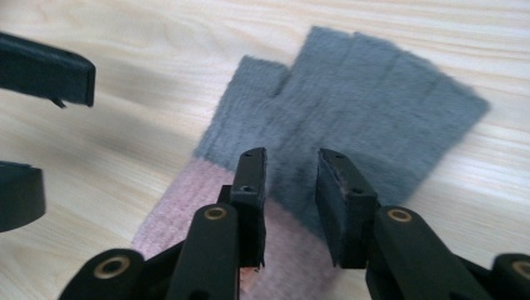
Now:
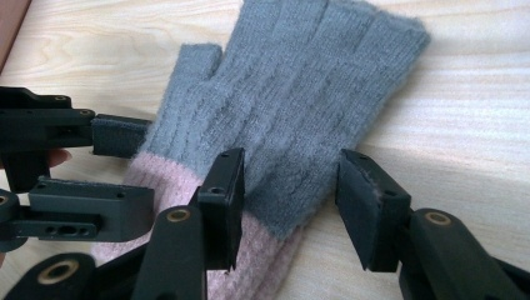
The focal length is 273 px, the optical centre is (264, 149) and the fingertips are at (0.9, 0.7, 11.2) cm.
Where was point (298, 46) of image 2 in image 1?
[366, 87]
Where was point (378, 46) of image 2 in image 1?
[442, 105]
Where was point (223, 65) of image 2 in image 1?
[289, 87]
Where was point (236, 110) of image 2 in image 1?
[305, 135]
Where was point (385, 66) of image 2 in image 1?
[449, 124]
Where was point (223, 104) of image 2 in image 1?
[294, 126]
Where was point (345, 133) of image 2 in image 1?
[410, 176]
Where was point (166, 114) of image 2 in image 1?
[226, 123]
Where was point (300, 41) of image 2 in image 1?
[369, 83]
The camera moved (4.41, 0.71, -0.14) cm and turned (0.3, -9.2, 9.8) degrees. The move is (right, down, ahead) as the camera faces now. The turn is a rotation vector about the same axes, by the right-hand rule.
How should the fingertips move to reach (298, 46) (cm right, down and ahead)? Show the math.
Same point in image 1: (366, 87)
Lens distortion: small
Without the rotation = (366, 87) rotated by (-0.3, 9.2, -9.8) degrees = (406, 62)
Shift in x = 406 - 298 = 108 px
Pixels from centre = 406 - 264 = 142 px
Depth = (focal length * move right - pixels from centre * move ahead) / shift = (273 * 4.41 - 142 * (-0.14)) / 108 = (1203.93 - (-19.88)) / 108 = 1223.81 / 108 = 11.3 cm
Right of the camera = (x - centre x) * depth / focal length = (298 - 264) * 11.3 / 273 = 1.4 cm
Down from the camera = (y - centre y) * depth / focal length = (46 - 149) * 11.3 / 273 = -4.3 cm
Offset = (right, down, depth) - fingertips = (1.4, -4.3, 11.3) - (0.9, 0.7, 11.2) = (0.5, -5.0, 0.1) cm
Is that point where the fingertips would close? no
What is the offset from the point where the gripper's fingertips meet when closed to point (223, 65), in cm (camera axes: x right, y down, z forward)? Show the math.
Same point in image 1: (289, 87)
Lens distortion: small
Without the rotation = (289, 87) rotated by (-0.3, 9.2, -9.8) degrees = (323, 80)
Shift in x = 323 - 223 = 100 px
Pixels from centre = 323 - 264 = 59 px
Depth = (focal length * move right - pixels from centre * move ahead) / shift = (273 * 4.41 - 59 * (-0.14)) / 100 = (1203.93 - (-8.26)) / 100 = 1212.19 / 100 = 12.1 cm
Right of the camera = (x - centre x) * depth / focal length = (223 - 264) * 12.1 / 273 = -1.8 cm
Down from the camera = (y - centre y) * depth / focal length = (65 - 149) * 12.1 / 273 = -3.7 cm
Offset = (right, down, depth) - fingertips = (-1.8, -3.7, 12.1) - (0.9, 0.7, 11.2) = (-2.7, -4.4, 0.9) cm
Is that point where the fingertips would close? no
